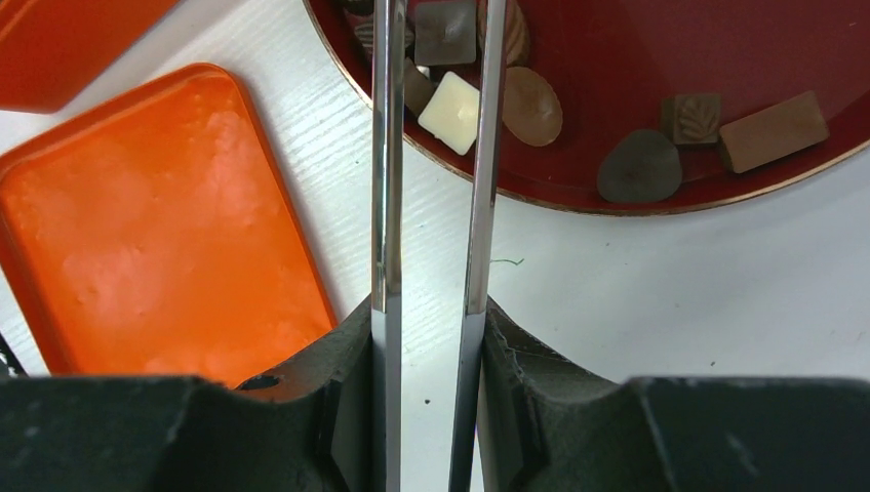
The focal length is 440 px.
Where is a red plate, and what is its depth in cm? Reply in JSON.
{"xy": [629, 51], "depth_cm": 19.8}
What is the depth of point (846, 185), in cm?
19.4
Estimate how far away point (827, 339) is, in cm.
20.5
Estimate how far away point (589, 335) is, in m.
0.223
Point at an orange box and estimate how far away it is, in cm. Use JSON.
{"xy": [65, 36], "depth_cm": 20.2}
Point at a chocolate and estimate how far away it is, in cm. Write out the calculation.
Location: (532, 108)
Opposite edges: (532, 71), (532, 146)
Size in the image = 146 - 71 = 75 px
Actual size: about 3.2 cm
Distance from the camera = focal length * actual size / size in the image = 440 * 3.2 / 75 = 18.8 cm
